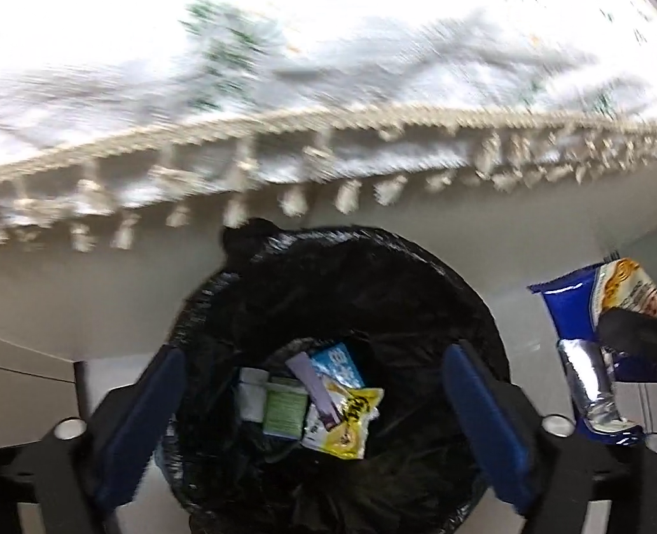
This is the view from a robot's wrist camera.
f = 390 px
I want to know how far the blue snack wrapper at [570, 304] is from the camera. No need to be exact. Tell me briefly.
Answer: I'd say 14 cm.
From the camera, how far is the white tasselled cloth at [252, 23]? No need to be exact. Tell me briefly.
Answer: The white tasselled cloth at [252, 23] sits about 10 cm away.
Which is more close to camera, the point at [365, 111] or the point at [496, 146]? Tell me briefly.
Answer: Should be the point at [365, 111].
